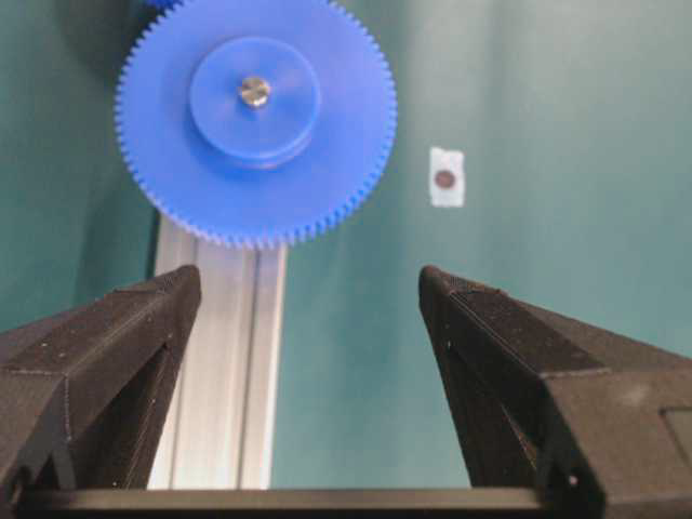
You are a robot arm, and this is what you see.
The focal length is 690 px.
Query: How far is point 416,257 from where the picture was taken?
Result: Approximately 36 centimetres
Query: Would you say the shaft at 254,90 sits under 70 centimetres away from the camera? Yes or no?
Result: Yes
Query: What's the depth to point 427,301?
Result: Approximately 16 centimetres
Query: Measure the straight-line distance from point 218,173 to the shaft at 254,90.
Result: Approximately 4 centimetres
